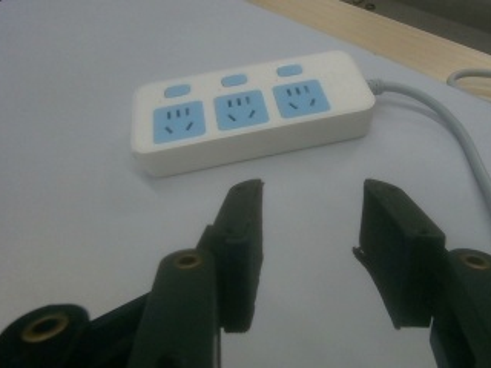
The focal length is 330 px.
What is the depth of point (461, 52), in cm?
34.5
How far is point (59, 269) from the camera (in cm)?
20.1
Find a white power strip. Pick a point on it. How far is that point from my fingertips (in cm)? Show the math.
Where the fingertips would meet: pixel (309, 203), depth ~ 11.2 cm
White power strip: pixel (230, 115), depth ~ 22.7 cm
Forward = object depth - fingertip depth = 22.7 - 11.2 = 11.5 cm
Right of the fingertips ~ -4.4 cm
Down from the fingertips ~ -5.3 cm
Distance = sqrt(forward**2 + right**2 + down**2) = sqrt(11.5**2 + (-4.4)**2 + (-5.3)**2) = 13.4 cm
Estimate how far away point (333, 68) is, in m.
0.253
